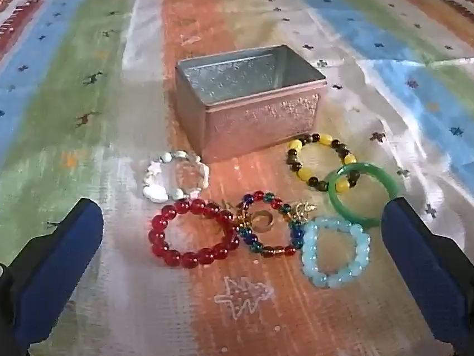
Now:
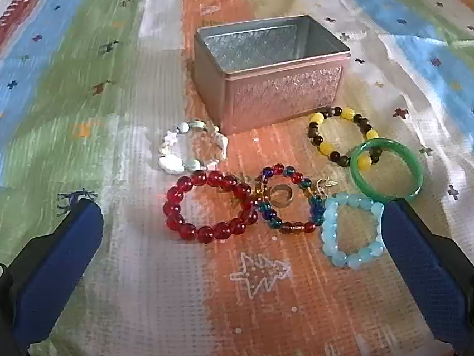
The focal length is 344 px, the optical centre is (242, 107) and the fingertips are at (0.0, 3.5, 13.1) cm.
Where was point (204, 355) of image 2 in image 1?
out of view
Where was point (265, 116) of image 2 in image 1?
[245, 145]
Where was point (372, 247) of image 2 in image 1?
[351, 267]
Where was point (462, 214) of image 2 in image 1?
[440, 231]
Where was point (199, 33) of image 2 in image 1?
[179, 65]
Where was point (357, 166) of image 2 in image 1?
[335, 190]
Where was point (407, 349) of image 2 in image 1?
out of view
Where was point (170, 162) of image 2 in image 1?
[154, 191]
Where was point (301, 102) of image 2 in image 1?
[280, 130]
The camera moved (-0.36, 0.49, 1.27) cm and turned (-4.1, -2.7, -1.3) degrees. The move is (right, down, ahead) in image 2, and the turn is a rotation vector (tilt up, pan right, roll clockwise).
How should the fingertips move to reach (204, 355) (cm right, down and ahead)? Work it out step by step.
In image 1: out of view, so can't triangulate
Depth: about 17.1 cm
Right of the camera: about -2.3 cm
Down from the camera: about 15.3 cm
Offset = (right, down, depth) - fingertips = (-2.3, 15.3, 17.1) - (0.0, 3.5, 13.1) = (-2.3, 11.8, 4.0) cm
Would closing now pinch that exact spot? no
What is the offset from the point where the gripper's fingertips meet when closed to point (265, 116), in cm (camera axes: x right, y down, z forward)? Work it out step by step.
In image 1: (245, 145)
Lens distortion: small
Corrected for the turn = (245, 145) rotated by (4.1, 2.7, 1.3) degrees = (261, 121)
Parallax in y = 121 - 116 = 5 px, too small to triangulate
Depth: about 33.8 cm
Right of the camera = (x - centre x) * depth / focal length = (265 - 242) * 33.8 / 344 = 2.3 cm
Down from the camera = (y - centre y) * depth / focal length = (116 - 107) * 33.8 / 344 = 0.9 cm
Offset = (right, down, depth) - fingertips = (2.3, 0.9, 33.8) - (0.0, 3.5, 13.1) = (2.3, -2.6, 20.7) cm
Would closing now pinch that exact spot? no
